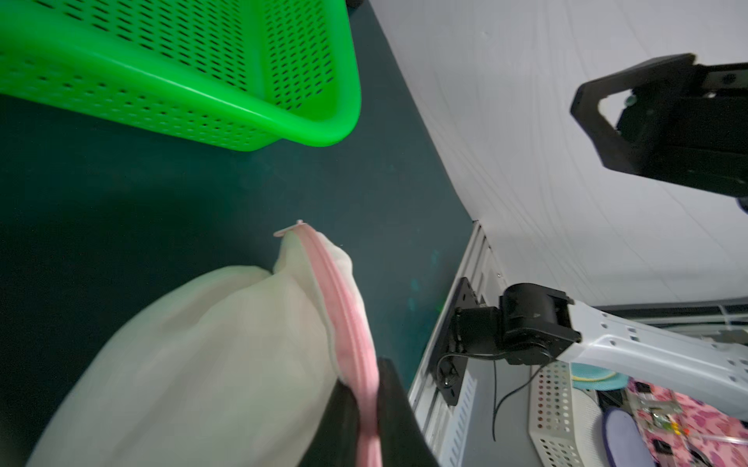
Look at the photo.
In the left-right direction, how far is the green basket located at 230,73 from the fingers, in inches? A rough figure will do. 5 inches left
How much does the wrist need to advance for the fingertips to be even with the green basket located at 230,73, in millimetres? Around 199 millimetres
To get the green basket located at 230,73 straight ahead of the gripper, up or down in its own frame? Up
